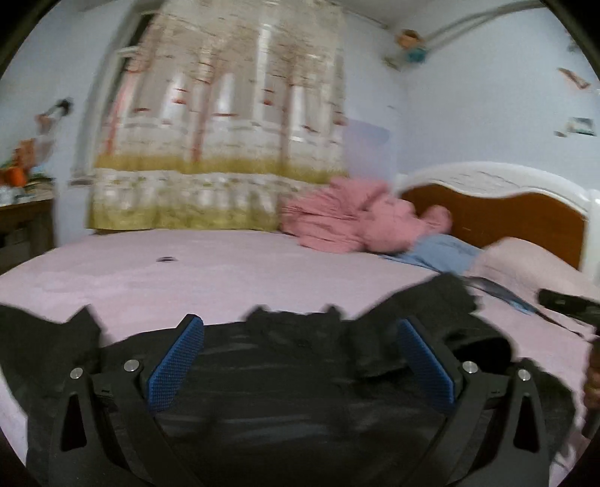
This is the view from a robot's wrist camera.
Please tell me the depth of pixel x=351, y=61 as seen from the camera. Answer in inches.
49.3 inches
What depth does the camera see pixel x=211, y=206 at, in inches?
46.1 inches
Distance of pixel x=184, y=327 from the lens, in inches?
3.6 inches
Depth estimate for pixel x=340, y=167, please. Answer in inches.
54.0 inches
